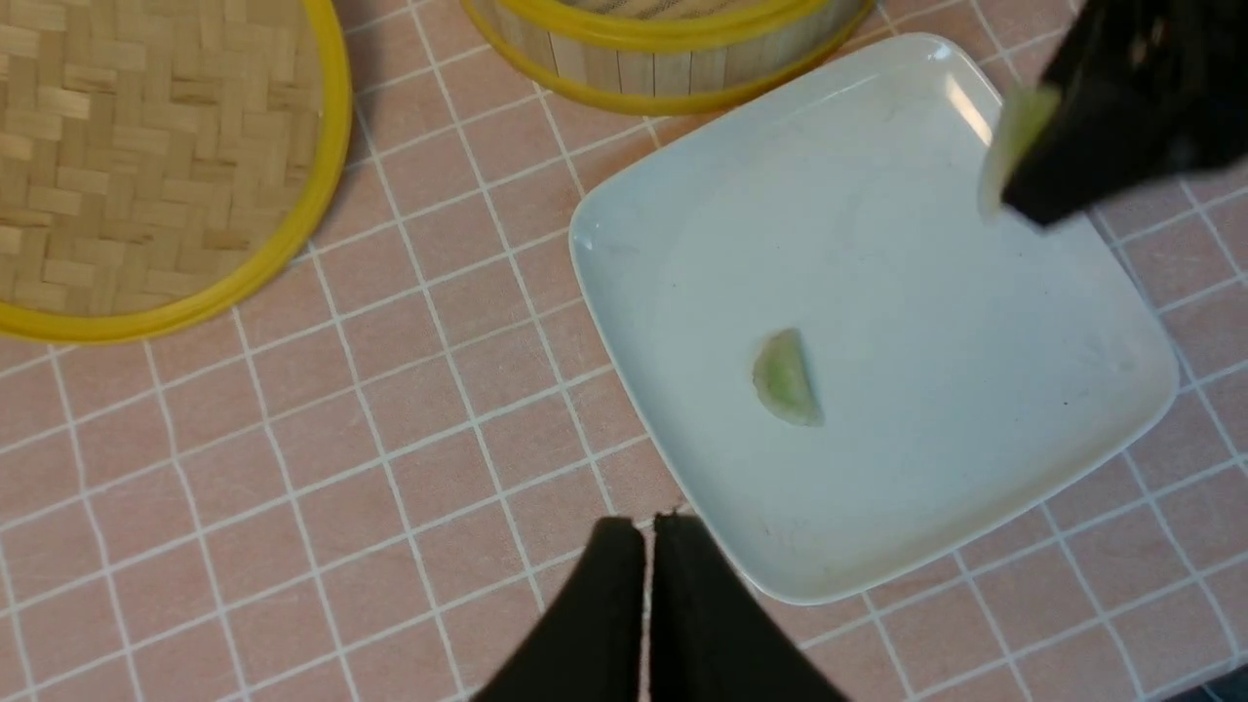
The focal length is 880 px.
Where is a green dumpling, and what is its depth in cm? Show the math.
Position in the image: (782, 383)
Opposite edges: (770, 338), (795, 424)
Apparent size = √((795 − 770)² + (424 − 338)²) = 90 px
True size ≈ 4.4 cm
Depth = focal length × true size / apparent size = 880 × 4.4 / 90 = 43.0 cm
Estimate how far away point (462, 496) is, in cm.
43.0
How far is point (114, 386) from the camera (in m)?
0.45
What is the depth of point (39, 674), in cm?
41.8
